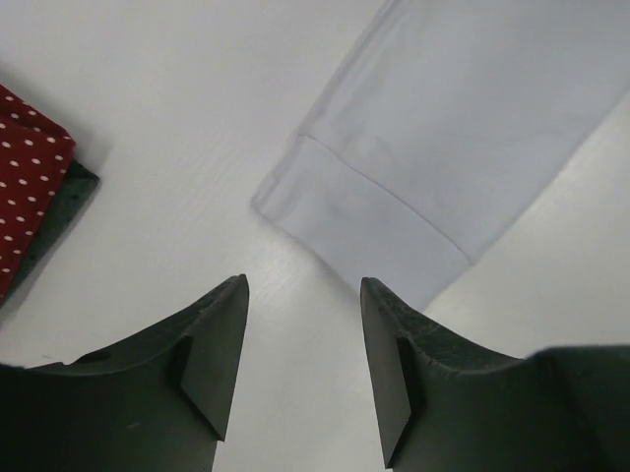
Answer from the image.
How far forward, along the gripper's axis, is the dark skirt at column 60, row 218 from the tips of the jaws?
It's 11.0 cm.
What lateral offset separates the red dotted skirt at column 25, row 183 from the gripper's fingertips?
Should be 18.2 cm to the left.
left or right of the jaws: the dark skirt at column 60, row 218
For the dark skirt at column 60, row 218, it's left.
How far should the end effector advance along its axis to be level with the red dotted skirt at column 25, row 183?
Roughly 10.2 cm ahead of the tips.
